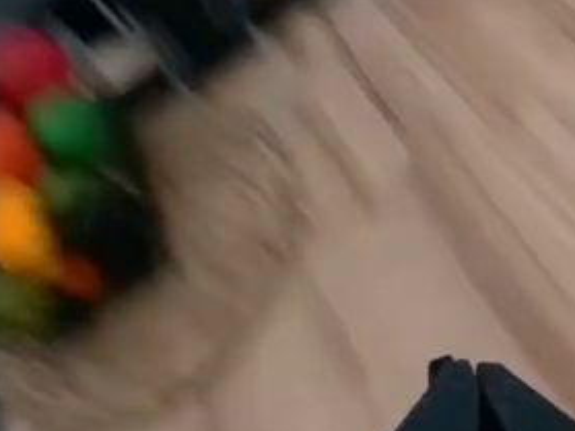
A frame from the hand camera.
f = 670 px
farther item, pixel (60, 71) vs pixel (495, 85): Pixel (60, 71).
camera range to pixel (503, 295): 49 centimetres.
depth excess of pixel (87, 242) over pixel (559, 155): 10 centimetres.
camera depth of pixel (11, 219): 60 centimetres.
